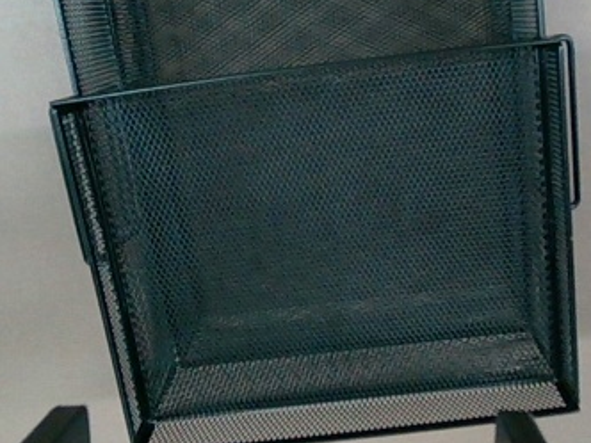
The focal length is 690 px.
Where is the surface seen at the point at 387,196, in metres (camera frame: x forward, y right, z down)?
(0.489, 0.066, -0.018)

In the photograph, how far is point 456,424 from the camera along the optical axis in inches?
15.18

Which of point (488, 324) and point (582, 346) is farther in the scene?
point (582, 346)

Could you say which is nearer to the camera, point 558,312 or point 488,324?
point 558,312

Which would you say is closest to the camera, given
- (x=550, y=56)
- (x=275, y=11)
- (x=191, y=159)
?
(x=550, y=56)

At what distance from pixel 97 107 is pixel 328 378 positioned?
213mm

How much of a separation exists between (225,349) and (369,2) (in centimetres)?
26.2

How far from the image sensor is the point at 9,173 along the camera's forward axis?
0.512 m

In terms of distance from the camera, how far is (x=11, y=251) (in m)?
0.531

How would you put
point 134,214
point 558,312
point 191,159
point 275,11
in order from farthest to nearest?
1. point 191,159
2. point 275,11
3. point 134,214
4. point 558,312

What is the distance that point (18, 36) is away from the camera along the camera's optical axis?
18.96 inches

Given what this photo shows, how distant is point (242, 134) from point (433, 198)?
0.466 ft

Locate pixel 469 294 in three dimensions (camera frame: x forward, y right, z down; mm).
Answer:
(499, 127, 53)

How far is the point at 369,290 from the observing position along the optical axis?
509mm

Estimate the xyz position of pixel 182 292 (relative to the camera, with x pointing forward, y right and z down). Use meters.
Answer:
(0.500, -0.079, 0.050)

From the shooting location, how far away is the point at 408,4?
0.453 metres

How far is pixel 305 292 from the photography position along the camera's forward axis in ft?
1.686

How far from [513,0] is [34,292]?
40.2cm

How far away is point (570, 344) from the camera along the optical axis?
0.367 metres

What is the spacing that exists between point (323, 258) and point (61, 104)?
0.737 ft

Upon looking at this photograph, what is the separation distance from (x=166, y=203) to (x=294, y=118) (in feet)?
0.346

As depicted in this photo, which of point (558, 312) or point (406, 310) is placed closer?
point (558, 312)

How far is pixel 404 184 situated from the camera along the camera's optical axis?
485 millimetres
